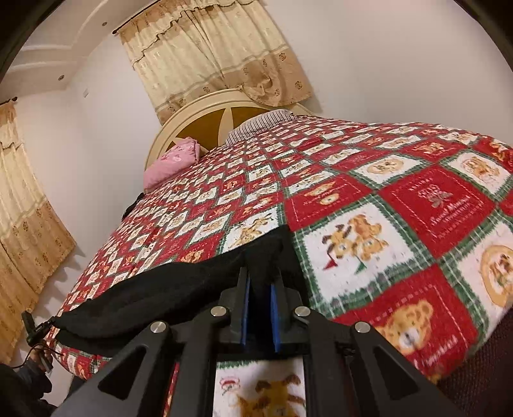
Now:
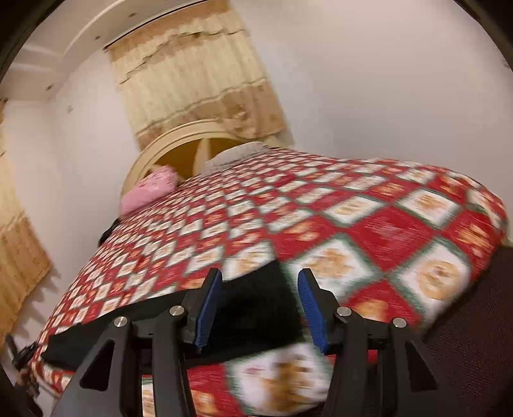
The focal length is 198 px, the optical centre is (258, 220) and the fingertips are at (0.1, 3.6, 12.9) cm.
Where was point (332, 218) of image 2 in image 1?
[361, 178]
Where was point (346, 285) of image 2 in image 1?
[379, 273]
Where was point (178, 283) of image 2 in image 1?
[178, 255]
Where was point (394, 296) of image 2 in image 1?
[450, 299]
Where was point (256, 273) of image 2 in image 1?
[253, 244]
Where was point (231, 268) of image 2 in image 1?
[235, 238]
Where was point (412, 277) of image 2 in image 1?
[475, 269]
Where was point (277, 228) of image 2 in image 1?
[296, 191]
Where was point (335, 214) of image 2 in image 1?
[366, 173]
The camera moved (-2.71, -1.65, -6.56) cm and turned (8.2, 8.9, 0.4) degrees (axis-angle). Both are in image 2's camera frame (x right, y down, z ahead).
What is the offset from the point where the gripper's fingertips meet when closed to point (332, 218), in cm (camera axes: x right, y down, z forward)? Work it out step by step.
Same point in image 1: (361, 178)
Lens distortion: too large to triangulate
Depth: about 29.4 cm
Right of the camera: about 11.5 cm
Down from the camera: about -0.3 cm
Offset = (right, down, depth) - fingertips = (11.5, -0.3, 29.4) - (0.1, 3.6, 12.9) = (11.4, -3.9, 16.5) cm
Is that point where the fingertips would close? no
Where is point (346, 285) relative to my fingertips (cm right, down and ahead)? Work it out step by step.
Same point in image 1: (379, 273)
Lens distortion: too large to triangulate
Depth: about 17.6 cm
Right of the camera: about 8.8 cm
Down from the camera: about 6.4 cm
Offset = (right, down, depth) - fingertips = (8.8, 6.4, 17.6) - (0.1, 3.6, 12.9) = (8.7, 2.8, 4.7) cm
Is that point where the fingertips would close? no
